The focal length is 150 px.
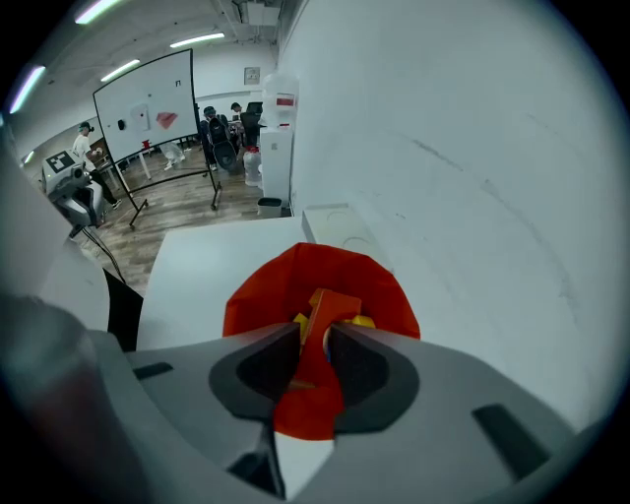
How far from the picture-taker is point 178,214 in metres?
1.430

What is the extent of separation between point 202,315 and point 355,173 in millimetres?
505

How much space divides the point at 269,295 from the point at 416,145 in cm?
31.1

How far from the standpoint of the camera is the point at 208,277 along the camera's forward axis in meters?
0.304

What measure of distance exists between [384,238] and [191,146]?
552.5 centimetres

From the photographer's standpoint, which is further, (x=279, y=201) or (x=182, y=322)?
(x=279, y=201)

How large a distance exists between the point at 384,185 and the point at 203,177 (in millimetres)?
2845

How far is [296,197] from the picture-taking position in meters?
1.218

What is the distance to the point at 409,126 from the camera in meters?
0.189

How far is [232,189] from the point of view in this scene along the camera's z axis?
1.840 meters

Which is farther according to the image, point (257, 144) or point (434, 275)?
point (257, 144)

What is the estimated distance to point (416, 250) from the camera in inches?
8.86

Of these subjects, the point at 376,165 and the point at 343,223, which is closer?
the point at 376,165

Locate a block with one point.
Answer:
[333, 303]

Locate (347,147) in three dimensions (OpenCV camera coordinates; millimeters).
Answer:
(103, -309, 389)

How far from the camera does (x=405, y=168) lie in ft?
0.734

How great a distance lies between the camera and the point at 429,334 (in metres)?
0.195

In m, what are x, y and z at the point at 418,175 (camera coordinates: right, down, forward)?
(0.173, -0.122, 0.200)
